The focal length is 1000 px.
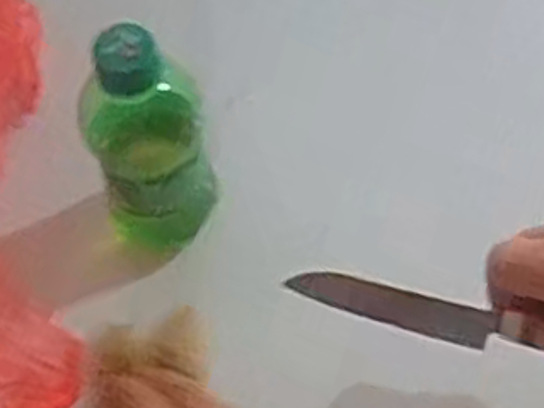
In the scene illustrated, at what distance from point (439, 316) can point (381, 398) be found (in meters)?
0.076

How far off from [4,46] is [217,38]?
203 millimetres

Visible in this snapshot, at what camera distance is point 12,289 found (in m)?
0.532

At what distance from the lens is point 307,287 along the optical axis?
492 mm

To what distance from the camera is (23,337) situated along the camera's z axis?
1.706ft

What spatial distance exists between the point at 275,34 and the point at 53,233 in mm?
211

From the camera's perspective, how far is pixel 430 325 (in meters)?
0.477

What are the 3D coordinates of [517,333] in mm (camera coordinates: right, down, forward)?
(113, 59, 464)

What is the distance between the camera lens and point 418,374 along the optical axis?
1.766 feet

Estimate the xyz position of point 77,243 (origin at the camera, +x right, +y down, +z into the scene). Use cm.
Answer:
(-12.3, 2.5, 62.8)

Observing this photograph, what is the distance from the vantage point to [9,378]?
0.511m

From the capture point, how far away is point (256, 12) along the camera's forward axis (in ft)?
2.290

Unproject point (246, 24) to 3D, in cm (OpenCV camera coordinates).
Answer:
(-1.8, -12.7, 70.2)

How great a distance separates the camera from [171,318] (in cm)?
54.1

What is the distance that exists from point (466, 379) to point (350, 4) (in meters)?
0.285

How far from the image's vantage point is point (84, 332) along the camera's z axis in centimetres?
52.9

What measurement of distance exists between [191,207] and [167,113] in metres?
0.066
